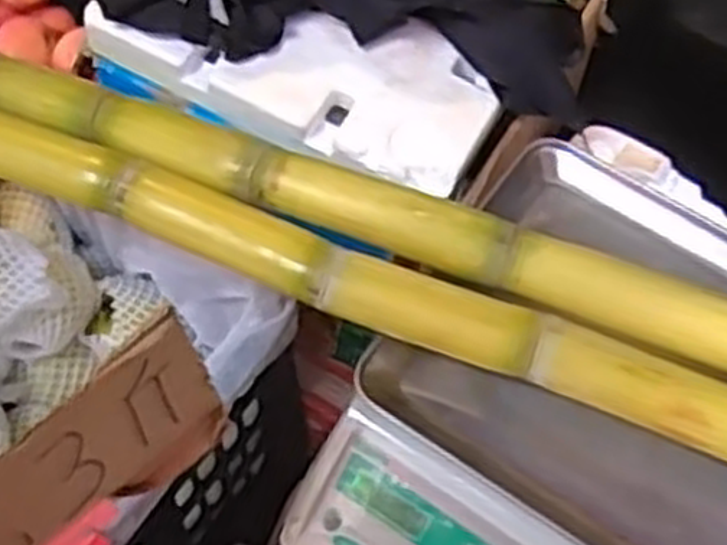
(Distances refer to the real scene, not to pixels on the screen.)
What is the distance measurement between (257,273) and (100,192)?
0.121 m

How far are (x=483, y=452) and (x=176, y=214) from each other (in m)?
0.242

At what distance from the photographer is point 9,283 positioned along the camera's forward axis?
80.9 cm

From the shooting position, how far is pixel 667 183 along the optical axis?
84.5 cm

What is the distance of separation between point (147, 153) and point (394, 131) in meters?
0.173

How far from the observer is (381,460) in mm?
683

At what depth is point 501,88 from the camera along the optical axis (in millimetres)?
780

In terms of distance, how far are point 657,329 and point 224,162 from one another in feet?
0.940

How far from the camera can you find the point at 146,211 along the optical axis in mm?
685

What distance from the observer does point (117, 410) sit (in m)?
0.543

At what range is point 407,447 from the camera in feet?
2.209

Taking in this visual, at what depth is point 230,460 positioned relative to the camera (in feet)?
2.941

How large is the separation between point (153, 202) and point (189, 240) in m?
0.035

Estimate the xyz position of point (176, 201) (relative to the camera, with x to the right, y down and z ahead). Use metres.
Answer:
(-0.120, -0.045, 0.688)

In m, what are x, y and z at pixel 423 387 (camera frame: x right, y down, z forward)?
(0.036, 0.071, 0.671)

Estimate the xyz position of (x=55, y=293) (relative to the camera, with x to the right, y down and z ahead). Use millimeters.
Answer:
(-238, 16, 827)

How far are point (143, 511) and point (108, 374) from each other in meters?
0.266

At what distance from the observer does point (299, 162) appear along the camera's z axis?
0.686m
